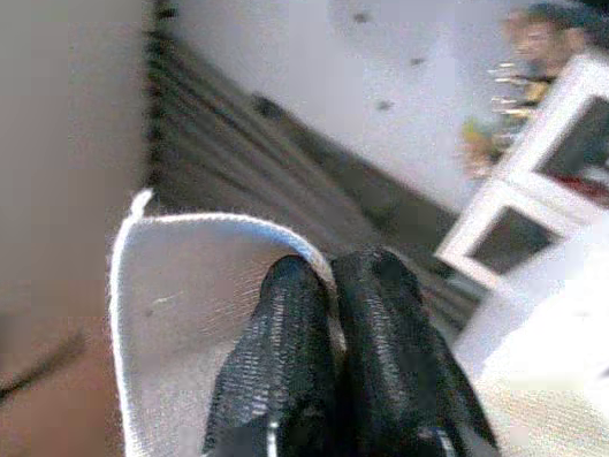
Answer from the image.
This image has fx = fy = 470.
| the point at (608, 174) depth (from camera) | 1.07 metres |
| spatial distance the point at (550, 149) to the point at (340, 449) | 1.19 metres |
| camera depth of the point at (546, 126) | 1.07 metres |
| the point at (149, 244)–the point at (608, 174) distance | 1.21 metres |
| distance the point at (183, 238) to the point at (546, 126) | 1.15 metres |
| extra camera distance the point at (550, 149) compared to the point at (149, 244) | 0.99 metres |
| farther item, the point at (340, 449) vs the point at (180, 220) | The point at (180, 220) |
